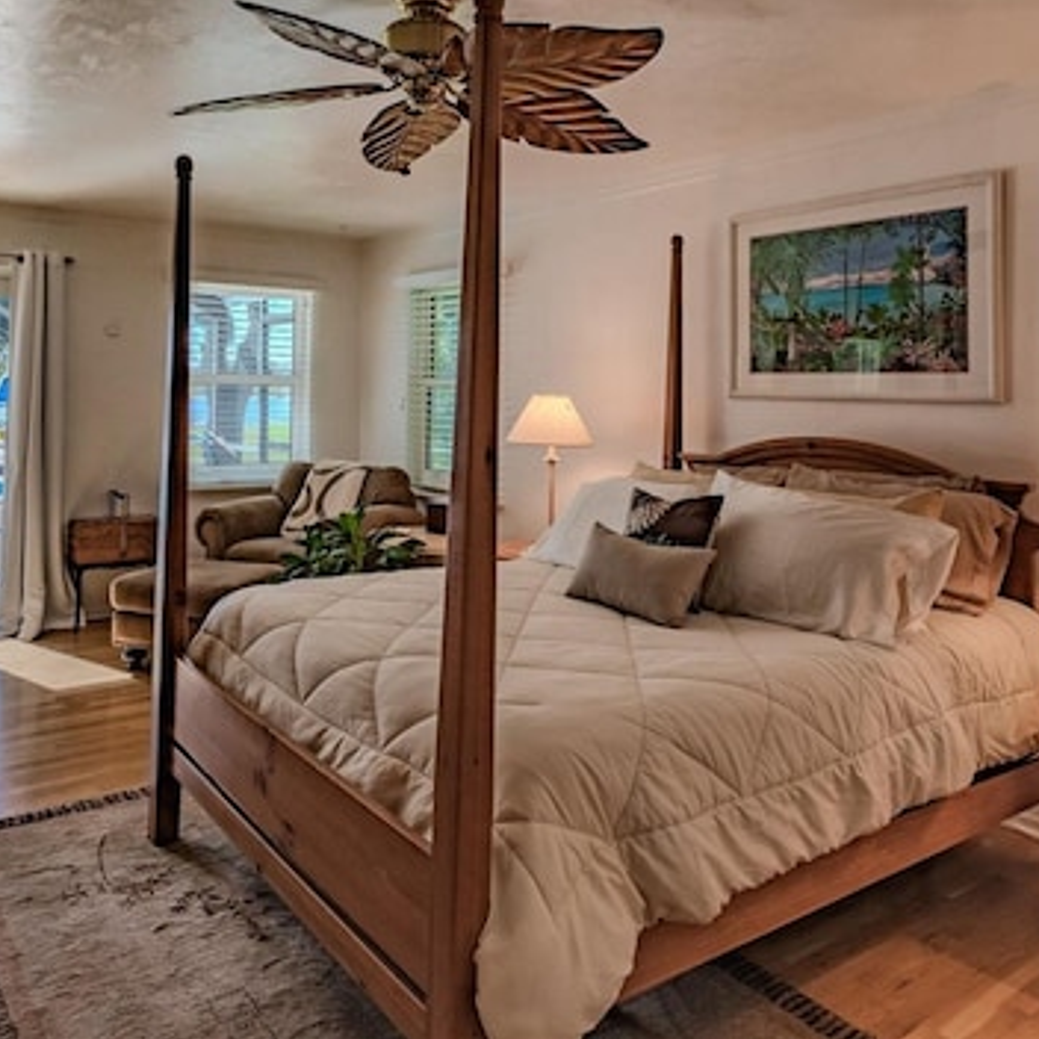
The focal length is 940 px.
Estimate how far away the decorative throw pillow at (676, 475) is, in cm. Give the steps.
Edges: (631, 469), (712, 481)
Actual size ≈ 31.4 cm
Apparent size = √((712 − 631)² + (481 − 469)²) = 82 px
Depth = focal length × actual size ÷ apparent size = 940 × 31.4 ÷ 82 = 360.0 cm
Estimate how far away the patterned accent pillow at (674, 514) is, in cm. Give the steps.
Edges: (627, 515), (717, 522)
Actual size ≈ 29.1 cm
Apparent size = √((717 − 627)² + (522 − 515)²) = 90 px
Depth = focal length × actual size ÷ apparent size = 940 × 29.1 ÷ 90 = 303.9 cm
